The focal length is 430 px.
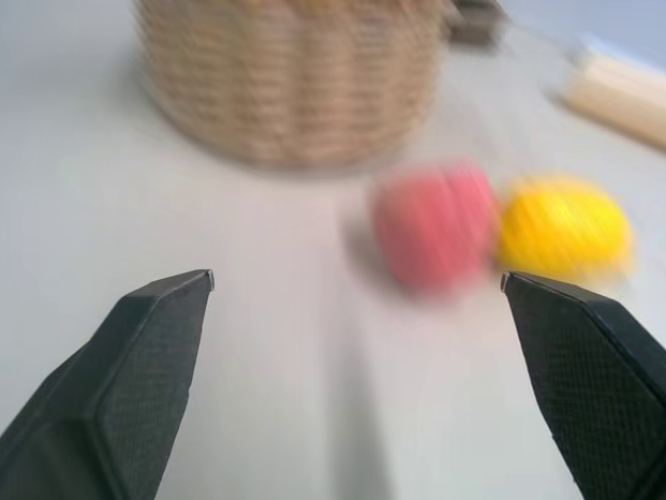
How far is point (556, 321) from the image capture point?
81 millimetres

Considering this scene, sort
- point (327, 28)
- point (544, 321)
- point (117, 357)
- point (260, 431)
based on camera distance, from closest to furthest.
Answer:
point (117, 357) < point (544, 321) < point (260, 431) < point (327, 28)

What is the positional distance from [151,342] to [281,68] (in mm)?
185

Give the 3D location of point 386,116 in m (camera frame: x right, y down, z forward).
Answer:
(0.033, -0.081, 0.258)

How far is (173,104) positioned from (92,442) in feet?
0.814

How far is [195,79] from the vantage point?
0.237 meters

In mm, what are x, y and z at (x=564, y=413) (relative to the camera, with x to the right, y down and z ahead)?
(42, 30, 76)

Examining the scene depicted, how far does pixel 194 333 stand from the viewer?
9.0 cm

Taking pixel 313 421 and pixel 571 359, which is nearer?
pixel 571 359

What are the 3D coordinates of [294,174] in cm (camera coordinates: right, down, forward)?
(-2.5, -4.8, 26.9)

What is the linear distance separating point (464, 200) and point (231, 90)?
138 millimetres

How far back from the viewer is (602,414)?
0.067 metres

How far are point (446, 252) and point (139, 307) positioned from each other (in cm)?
15.0

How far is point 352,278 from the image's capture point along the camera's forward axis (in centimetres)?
20.9

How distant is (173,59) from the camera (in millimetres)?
241

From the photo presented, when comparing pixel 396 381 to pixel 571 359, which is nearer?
pixel 571 359

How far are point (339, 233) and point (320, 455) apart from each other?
0.392 ft

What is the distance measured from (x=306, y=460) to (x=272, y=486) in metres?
0.014

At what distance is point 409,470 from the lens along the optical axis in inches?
5.82

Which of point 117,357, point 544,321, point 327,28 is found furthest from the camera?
point 327,28

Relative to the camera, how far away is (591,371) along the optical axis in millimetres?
70

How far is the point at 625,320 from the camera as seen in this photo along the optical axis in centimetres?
7.1

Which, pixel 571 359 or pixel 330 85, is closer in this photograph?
pixel 571 359
